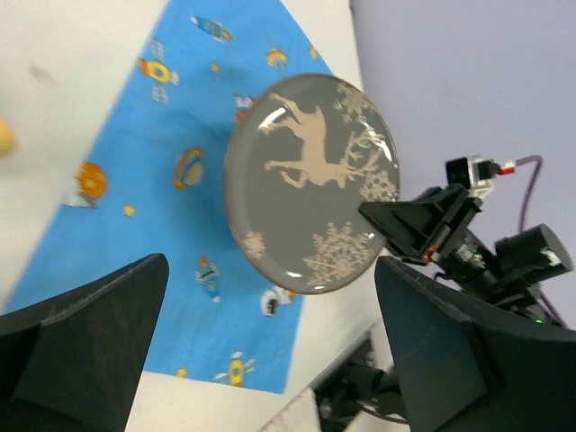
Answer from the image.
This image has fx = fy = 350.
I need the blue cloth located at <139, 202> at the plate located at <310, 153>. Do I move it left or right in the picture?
right

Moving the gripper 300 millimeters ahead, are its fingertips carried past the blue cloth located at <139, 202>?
yes

